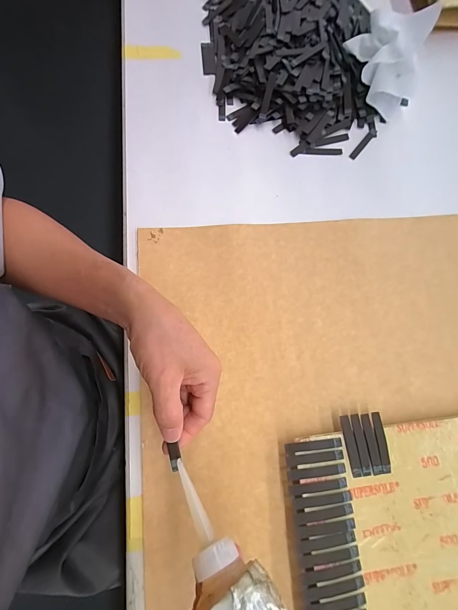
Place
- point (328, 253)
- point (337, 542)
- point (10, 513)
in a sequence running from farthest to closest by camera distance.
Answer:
point (328, 253) > point (337, 542) > point (10, 513)

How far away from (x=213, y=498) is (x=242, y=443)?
59 millimetres

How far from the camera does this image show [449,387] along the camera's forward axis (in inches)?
13.79

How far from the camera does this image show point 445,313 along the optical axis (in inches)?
14.60

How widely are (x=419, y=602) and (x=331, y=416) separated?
176 mm

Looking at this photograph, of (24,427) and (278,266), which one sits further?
(278,266)

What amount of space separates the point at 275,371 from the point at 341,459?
0.110 meters

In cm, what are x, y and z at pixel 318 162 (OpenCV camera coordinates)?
(12.2, -19.4, 41.4)

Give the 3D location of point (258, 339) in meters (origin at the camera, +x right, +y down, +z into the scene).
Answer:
(0.034, 0.040, 0.352)

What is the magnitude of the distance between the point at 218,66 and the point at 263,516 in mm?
564

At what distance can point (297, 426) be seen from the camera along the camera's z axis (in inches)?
13.03

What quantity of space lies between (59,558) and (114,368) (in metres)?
0.245

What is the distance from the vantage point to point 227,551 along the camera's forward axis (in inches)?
7.73

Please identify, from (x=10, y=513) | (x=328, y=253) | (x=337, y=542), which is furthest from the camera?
(x=328, y=253)

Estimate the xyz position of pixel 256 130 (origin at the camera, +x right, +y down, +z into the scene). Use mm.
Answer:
(38, -239, 415)

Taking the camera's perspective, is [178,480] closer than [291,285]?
Yes

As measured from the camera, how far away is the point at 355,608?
27.9 cm

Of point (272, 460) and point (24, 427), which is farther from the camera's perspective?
point (272, 460)

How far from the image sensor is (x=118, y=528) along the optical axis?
1.387ft

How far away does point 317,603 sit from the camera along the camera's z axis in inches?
10.88

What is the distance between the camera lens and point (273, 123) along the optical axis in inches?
16.33

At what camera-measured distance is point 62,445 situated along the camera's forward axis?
0.960ft

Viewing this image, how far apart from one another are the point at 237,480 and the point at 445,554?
0.212m
